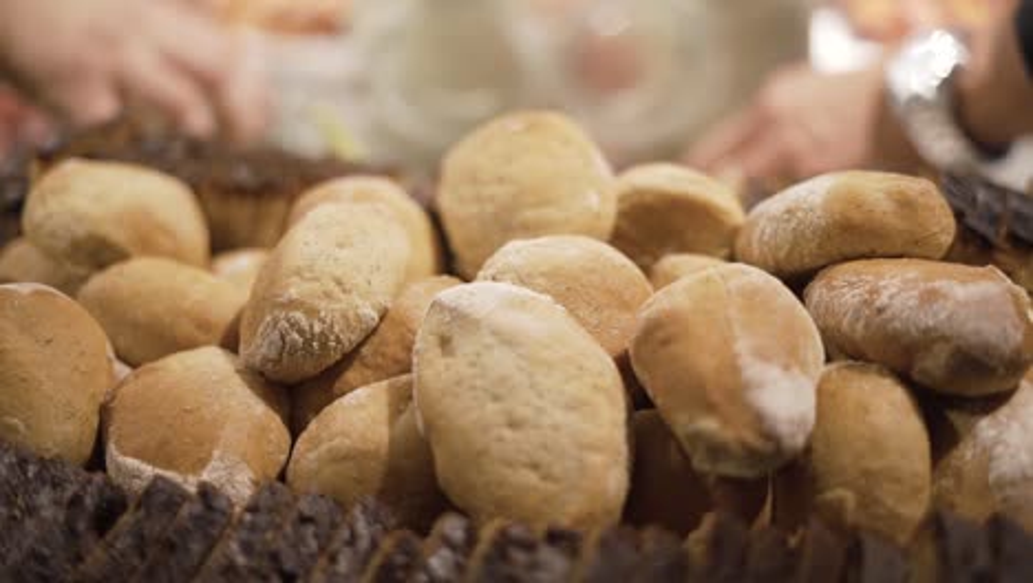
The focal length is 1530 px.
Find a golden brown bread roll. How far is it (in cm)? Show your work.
Pixel: (519, 409)
Endpoints: (449, 290), (592, 526)
Apparent size = √((592 - 449)² + (526 - 290)²) = 276 px
Actual size ≈ 9.5 cm
Distance from the camera = focal length × actual size / apparent size = 1530 × 9.5 / 276 = 52.7 cm
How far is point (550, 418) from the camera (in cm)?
52.1
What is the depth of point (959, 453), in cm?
53.4
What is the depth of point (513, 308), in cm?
54.8
